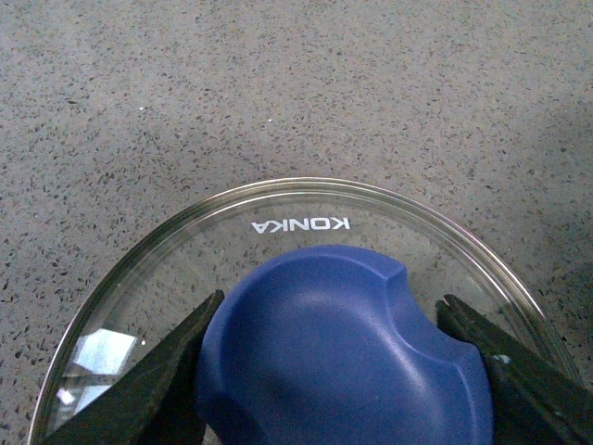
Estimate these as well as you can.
Can you tell me whether the point at (32, 131) or the point at (534, 46) is closer to the camera?
[A] the point at (32, 131)
[B] the point at (534, 46)
=> [A]
What's the z-distance of the point at (341, 149) from the camera?
[A] 1.2 inches
[B] 7.1 inches
[C] 2.2 inches
[D] 3.9 inches
=> [B]
What is the depth value of the point at (85, 186)?
[A] 12.8 inches
[B] 3.3 inches
[C] 6.5 inches
=> [C]
Say the depth of the point at (168, 400).
[A] 1.6 inches
[B] 2.6 inches
=> [B]
Distance to the point at (326, 13) exceeds distance to the point at (303, 111) by how much?
[A] 0.2 inches
[B] 0.5 inches
[C] 2.1 inches
[D] 1.0 inches
=> [C]
